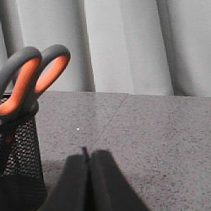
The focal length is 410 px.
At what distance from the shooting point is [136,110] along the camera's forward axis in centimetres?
59.8

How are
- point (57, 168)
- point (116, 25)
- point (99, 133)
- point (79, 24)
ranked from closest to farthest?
1. point (57, 168)
2. point (99, 133)
3. point (116, 25)
4. point (79, 24)

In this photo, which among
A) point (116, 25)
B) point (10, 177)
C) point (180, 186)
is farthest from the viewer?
point (116, 25)

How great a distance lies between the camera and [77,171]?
10.1 cm

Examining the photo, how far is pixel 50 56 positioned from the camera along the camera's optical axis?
13.00 inches

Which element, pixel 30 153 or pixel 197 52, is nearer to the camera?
pixel 30 153

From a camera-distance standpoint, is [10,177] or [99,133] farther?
[99,133]

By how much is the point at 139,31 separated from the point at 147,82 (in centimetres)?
8.3

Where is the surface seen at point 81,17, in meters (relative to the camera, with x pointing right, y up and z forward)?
(-0.040, 0.148, 0.681)

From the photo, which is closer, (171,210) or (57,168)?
(171,210)

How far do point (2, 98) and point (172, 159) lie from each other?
0.697 feet

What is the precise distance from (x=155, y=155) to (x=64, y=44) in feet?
0.95

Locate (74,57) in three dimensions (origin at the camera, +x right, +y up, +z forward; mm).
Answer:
(-52, 82, 697)

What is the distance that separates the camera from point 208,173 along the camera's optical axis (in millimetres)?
436

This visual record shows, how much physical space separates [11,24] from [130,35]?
22.5cm

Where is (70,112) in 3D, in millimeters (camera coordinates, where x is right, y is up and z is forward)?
(-52, -11, 611)

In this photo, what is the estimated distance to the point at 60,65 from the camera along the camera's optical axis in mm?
350

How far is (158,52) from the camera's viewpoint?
64.2 centimetres

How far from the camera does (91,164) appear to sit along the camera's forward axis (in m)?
0.10

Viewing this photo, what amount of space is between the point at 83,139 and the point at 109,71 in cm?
17.9

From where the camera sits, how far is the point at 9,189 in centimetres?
37.5

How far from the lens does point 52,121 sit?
0.58 m

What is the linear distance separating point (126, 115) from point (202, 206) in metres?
0.22
